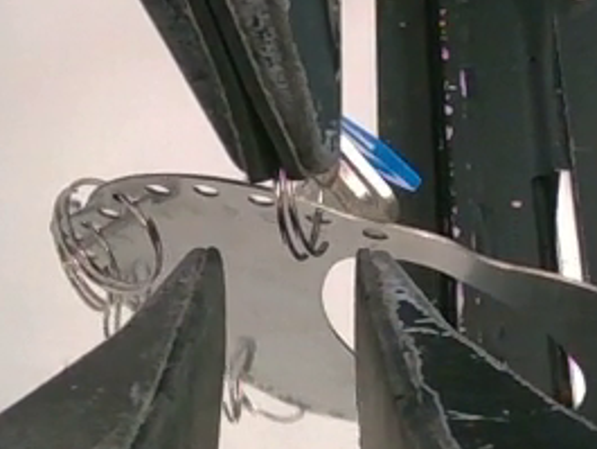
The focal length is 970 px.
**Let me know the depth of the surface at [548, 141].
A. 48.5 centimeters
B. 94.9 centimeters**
A. 48.5 centimeters

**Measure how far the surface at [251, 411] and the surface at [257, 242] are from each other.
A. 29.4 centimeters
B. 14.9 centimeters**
A. 29.4 centimeters

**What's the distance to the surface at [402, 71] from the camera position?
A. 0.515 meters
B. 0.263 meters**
A. 0.515 meters

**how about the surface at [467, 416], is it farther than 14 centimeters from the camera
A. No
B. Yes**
A. No

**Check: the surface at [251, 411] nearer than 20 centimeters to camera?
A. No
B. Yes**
A. No

